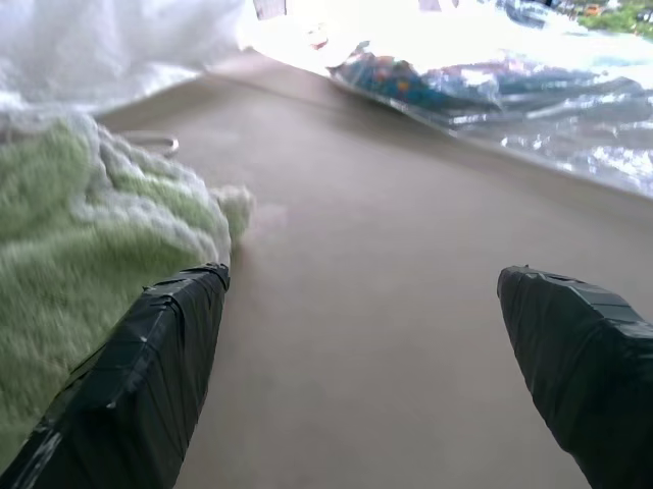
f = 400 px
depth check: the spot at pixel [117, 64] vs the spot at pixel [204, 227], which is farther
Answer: the spot at pixel [117, 64]
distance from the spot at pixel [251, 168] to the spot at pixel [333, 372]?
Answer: approximately 165 millimeters
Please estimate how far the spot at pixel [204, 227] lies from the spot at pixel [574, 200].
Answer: approximately 208 millimeters
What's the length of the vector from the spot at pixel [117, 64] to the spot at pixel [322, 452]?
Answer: approximately 368 millimeters
